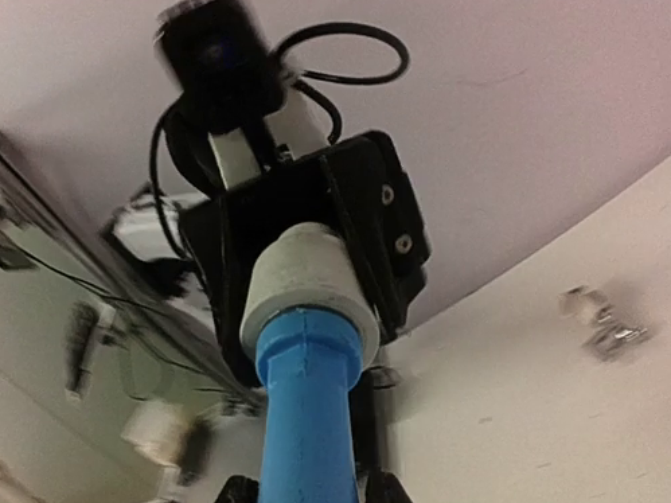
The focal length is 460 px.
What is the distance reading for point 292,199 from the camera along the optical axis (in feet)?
0.611

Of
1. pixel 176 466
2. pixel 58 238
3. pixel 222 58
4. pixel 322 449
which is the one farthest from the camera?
pixel 176 466

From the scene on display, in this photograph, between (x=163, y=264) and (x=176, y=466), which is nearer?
(x=163, y=264)

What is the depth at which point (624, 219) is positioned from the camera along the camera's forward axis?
61.4 cm

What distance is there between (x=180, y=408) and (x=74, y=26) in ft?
2.561

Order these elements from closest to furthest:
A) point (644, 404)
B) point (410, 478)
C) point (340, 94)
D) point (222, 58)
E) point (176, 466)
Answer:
point (222, 58), point (644, 404), point (410, 478), point (340, 94), point (176, 466)

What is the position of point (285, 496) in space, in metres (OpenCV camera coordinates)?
(-0.009, 0.045, 0.077)

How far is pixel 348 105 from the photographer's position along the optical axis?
629mm

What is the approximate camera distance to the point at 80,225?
715 millimetres

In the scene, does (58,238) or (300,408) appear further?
(58,238)

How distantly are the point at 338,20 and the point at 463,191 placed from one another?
312mm

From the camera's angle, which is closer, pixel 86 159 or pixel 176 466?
pixel 86 159

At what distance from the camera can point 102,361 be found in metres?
0.899

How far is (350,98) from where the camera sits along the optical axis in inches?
24.57

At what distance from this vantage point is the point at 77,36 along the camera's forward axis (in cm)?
56.6

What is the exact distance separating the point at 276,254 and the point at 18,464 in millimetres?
2062

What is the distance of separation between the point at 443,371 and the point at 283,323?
1.904 ft

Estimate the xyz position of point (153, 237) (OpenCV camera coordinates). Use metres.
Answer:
(-0.182, -0.015, 0.441)

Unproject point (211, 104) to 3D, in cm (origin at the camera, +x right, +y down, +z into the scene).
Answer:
(-4.8, -5.8, 17.3)

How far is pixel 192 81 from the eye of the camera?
16.3 centimetres

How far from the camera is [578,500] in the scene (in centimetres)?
37.5

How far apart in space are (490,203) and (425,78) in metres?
0.220

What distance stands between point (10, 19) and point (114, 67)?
21.5cm
